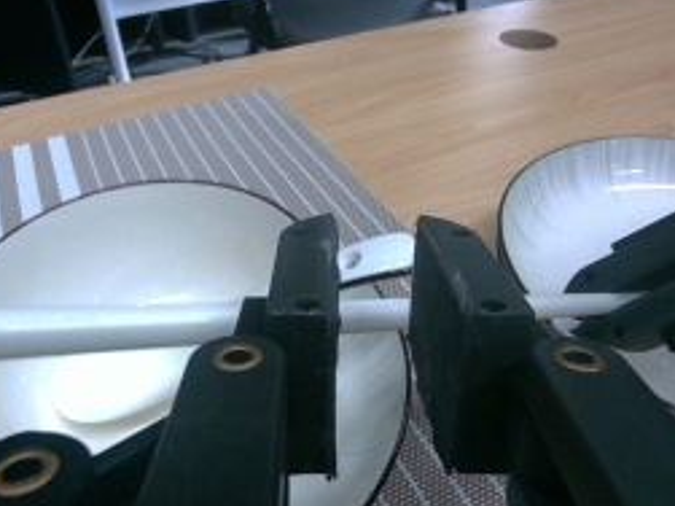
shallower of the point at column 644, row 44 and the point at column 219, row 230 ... the point at column 219, row 230
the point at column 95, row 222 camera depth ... 8.2 in
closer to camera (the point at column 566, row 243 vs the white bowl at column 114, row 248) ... the white bowl at column 114, row 248
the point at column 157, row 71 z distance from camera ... 75.1 in
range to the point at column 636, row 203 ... 11.7 in
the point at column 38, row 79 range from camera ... 61.1 in
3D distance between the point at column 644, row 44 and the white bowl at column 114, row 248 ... 19.2 in
